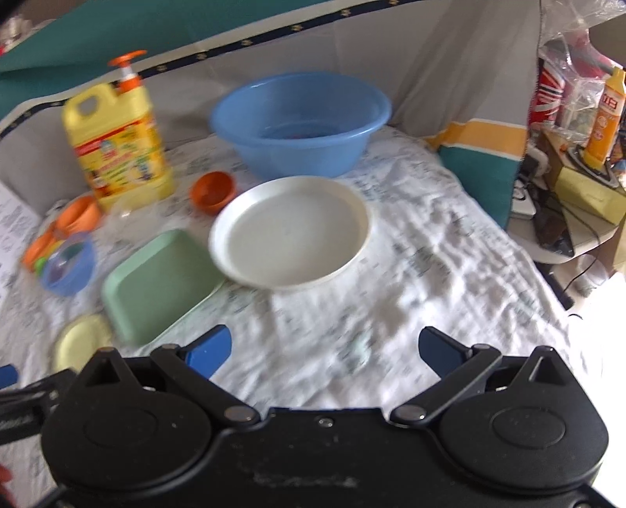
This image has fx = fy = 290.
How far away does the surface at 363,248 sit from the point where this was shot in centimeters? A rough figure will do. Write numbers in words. thirty centimetres
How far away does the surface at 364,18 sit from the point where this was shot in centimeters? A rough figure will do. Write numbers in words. thirty-nine centimetres
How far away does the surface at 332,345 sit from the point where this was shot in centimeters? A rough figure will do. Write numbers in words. twenty-five centimetres
